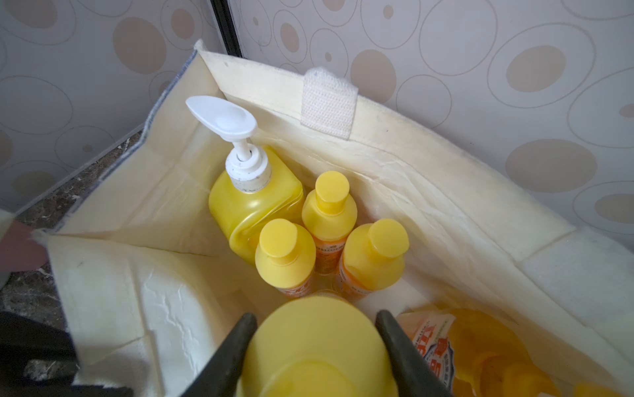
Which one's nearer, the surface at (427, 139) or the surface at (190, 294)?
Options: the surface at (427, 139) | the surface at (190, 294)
the surface at (427, 139)

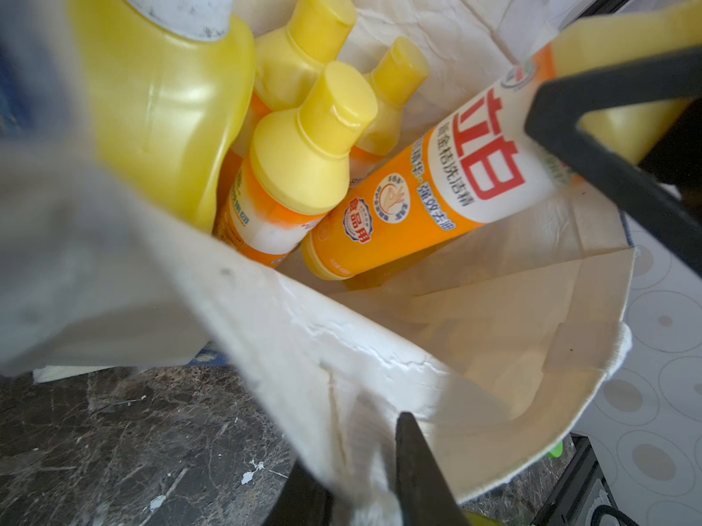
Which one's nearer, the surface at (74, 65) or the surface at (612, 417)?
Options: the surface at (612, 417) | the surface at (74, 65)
the surface at (74, 65)

